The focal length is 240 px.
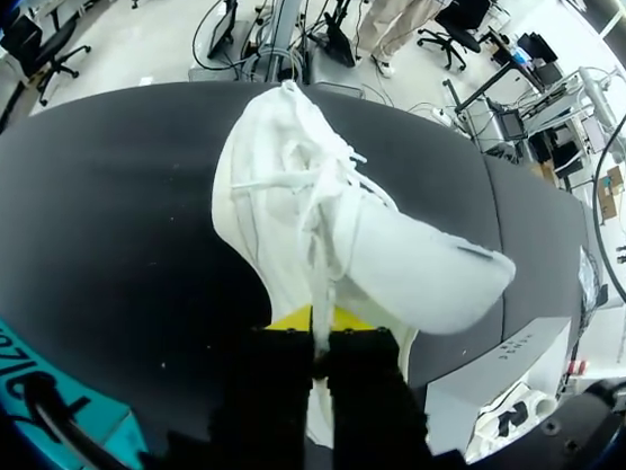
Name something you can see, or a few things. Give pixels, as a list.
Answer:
- shoe (324, 215)

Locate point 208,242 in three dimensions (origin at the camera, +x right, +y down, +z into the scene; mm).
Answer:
(-104, 9, 220)

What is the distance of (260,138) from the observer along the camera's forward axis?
0.491 ft

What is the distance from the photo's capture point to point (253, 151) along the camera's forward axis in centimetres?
15.0

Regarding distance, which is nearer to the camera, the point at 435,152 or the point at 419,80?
the point at 435,152

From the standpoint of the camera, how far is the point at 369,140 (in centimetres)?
29.0

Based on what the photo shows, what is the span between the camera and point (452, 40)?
1487 millimetres

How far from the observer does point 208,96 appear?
0.809 feet

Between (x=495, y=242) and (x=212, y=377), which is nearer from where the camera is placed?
(x=212, y=377)

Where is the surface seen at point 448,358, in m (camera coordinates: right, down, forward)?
(0.191, 0.181, 0.265)

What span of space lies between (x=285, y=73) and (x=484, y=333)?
1.165 meters

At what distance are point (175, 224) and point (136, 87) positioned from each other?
23.4 centimetres

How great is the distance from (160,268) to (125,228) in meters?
0.064

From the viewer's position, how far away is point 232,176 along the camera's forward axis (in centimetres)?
15.6

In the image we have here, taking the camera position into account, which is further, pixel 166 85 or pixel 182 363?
pixel 166 85

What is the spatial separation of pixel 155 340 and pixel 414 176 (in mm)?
374

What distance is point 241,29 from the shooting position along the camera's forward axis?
75.8 centimetres

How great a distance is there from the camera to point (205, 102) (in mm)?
244
